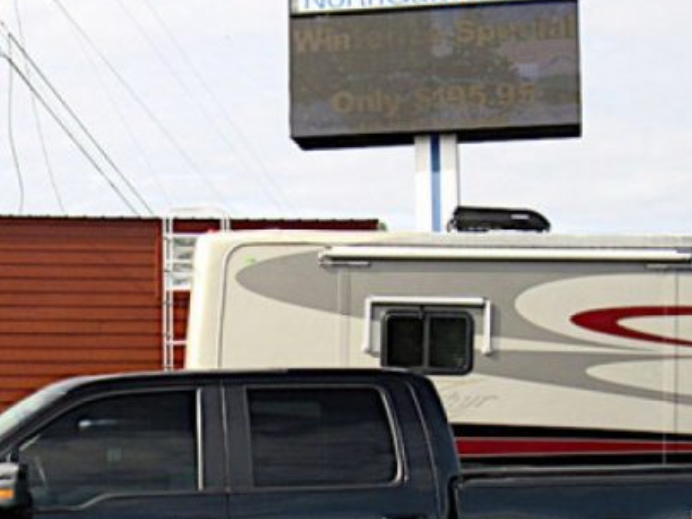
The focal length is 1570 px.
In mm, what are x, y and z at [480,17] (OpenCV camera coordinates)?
(1787, -3223, 21459)

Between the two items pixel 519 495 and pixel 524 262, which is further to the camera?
pixel 524 262

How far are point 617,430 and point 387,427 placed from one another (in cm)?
561

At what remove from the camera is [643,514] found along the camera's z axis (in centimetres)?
715

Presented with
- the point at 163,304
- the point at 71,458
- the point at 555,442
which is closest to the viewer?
the point at 71,458

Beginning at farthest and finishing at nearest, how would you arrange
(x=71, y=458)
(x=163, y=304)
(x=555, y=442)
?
(x=163, y=304) → (x=555, y=442) → (x=71, y=458)

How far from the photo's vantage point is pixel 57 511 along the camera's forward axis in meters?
6.66

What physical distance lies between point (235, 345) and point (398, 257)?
1437mm

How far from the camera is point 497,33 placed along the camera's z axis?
21430 mm

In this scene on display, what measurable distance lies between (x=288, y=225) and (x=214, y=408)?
39.6ft

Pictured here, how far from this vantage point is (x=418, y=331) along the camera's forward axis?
12.4 metres

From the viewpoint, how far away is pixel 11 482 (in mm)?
6449

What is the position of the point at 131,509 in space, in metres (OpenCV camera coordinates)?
(-0.93, 1.08, 6.70)

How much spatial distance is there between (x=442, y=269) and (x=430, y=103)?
30.1 feet

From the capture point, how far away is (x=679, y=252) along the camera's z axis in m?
12.6

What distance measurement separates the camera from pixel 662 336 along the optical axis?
12.5 meters

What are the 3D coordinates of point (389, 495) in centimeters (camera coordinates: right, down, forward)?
(19, 105, 695)

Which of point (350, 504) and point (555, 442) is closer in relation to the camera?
point (350, 504)

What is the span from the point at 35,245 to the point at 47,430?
12.6 metres

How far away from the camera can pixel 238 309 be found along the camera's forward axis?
481 inches

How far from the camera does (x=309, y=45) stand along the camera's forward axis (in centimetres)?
2146

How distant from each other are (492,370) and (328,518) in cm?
557
